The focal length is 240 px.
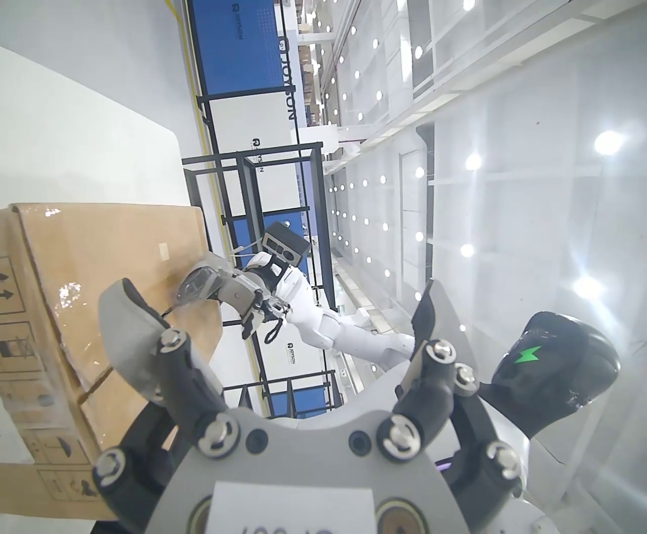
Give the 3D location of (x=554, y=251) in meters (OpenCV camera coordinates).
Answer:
(3.917, -0.323, 3.641)

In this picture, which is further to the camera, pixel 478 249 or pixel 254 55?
pixel 478 249

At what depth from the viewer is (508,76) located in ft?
11.769

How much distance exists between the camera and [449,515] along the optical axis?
1.73 inches

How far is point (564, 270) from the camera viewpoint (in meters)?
3.552

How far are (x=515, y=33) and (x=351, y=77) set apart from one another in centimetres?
424.6

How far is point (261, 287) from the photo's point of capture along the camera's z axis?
37.3 cm

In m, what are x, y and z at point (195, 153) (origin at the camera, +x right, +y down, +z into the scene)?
(-1.178, -1.223, 2.469)

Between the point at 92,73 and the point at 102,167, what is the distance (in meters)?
1.445

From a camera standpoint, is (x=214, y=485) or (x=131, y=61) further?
(x=131, y=61)

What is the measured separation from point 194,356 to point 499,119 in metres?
5.691

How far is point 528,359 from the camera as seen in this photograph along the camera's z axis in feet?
1.603

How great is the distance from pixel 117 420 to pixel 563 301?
5.485 meters

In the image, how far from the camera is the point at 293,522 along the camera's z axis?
43mm

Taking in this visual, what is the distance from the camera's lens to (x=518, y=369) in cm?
49.7

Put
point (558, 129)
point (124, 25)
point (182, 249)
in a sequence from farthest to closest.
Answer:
point (558, 129) > point (124, 25) > point (182, 249)

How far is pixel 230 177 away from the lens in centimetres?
289.1

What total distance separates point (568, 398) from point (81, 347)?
0.744 m

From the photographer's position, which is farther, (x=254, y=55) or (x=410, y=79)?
(x=410, y=79)

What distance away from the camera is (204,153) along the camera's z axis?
2.702 meters

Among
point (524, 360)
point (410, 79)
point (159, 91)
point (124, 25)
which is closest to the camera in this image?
point (524, 360)

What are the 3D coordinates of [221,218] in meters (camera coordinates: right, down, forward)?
(-1.117, -0.670, 3.076)

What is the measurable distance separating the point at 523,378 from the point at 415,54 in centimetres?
608.7
